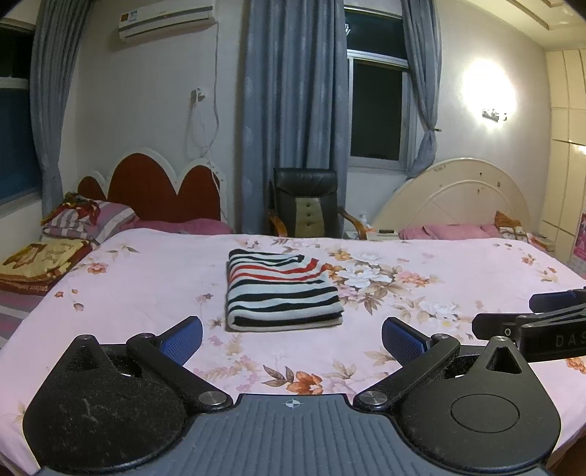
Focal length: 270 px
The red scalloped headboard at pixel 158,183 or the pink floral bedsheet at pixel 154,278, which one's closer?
The pink floral bedsheet.
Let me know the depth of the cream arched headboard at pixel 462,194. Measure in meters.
2.06 m.
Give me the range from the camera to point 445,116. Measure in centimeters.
182 cm.
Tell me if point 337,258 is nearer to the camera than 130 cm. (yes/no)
Yes.
